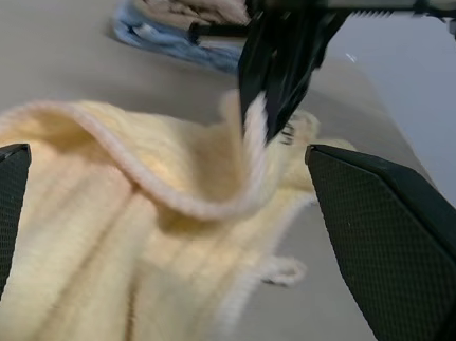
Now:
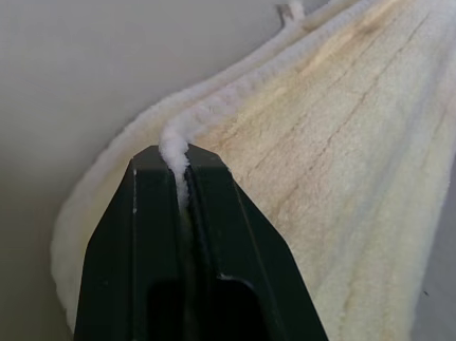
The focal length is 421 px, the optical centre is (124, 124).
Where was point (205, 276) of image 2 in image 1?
on the gripper
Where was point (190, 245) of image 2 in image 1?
on the gripper
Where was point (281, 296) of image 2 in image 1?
on the gripper
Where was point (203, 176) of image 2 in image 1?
on the gripper
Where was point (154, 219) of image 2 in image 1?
on the gripper
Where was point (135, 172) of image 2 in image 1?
on the gripper
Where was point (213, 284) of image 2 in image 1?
on the gripper
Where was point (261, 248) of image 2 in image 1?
on the gripper
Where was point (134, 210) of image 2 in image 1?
on the gripper
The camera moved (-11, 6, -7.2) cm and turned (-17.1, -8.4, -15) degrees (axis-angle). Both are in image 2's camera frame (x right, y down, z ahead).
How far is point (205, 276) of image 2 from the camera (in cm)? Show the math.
Match in image 1: it moves with the camera, so can't triangulate
Depth ≈ 6.2 cm
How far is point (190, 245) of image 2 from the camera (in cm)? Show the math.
Match in image 1: it moves with the camera, so can't triangulate
Depth ≈ 6.8 cm
